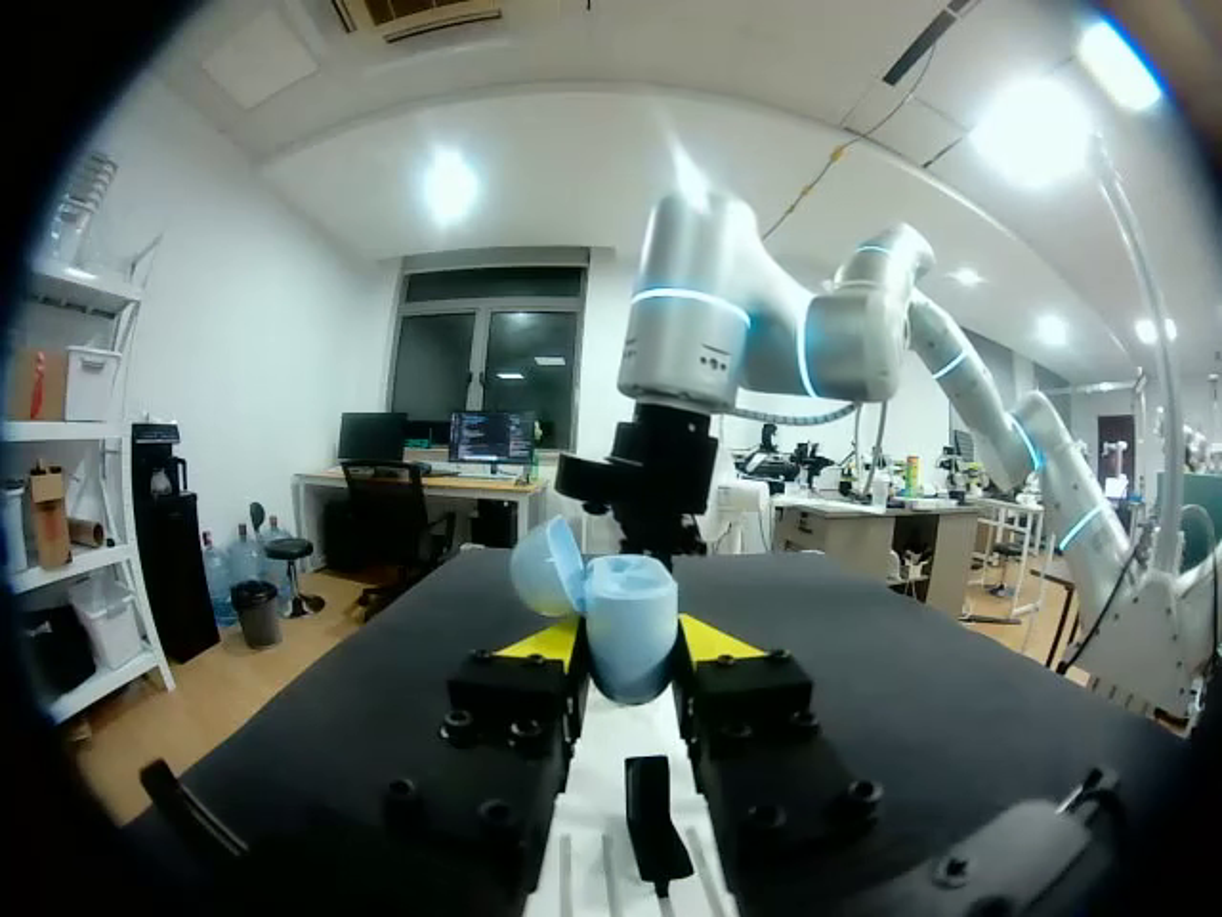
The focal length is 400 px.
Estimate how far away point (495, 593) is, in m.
0.47
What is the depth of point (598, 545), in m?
2.32
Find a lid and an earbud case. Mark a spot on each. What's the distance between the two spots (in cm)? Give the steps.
Lid: pixel (545, 568), depth ≈ 11.6 cm
Earbud case: pixel (627, 616), depth ≈ 11.0 cm
Difference in the image plane ≈ 2.8 cm
Depth difference = 11.6 − 11.0 = 0.6 cm
Distance = √(difference in the image plane² + depth difference²) = √(2.8² + 0.6²) = 2.9 cm
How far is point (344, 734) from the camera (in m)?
0.16
